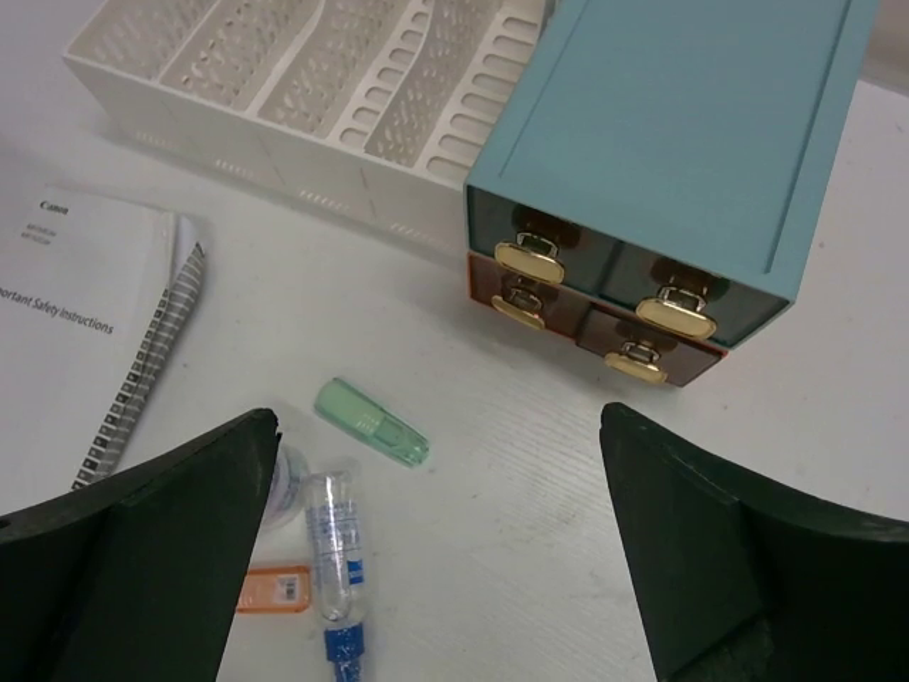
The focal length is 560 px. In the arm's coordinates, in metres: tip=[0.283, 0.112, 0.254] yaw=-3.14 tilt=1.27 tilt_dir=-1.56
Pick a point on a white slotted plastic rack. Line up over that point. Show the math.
White slotted plastic rack: pixel (358, 107)
Where the gripper would land: (464, 513)
Offset right in the picture ≈ -0.083 m
Offset up in the picture ≈ 0.327 m
Picture right, in the arm's axes = (cos(yaw), sin(yaw)) = (cos(-3.14), sin(-3.14)) = (-1.000, -0.002)
Picture up, in the arm's axes = (-sin(yaw), cos(yaw)) = (0.002, -1.000)
Move = offset right × picture right + offset up × picture up = -0.083 × (-1.000, -0.002) + 0.327 × (0.002, -1.000) = (0.084, -0.327) m
Goal = tip + move = (0.283, 0.112) + (0.084, -0.327) = (0.367, -0.215) m
Distance to move = √(0.084² + (-0.327)²) = 0.338 m
Already lined up (within 0.02 m)? 0.338 ≥ 0.02, so no
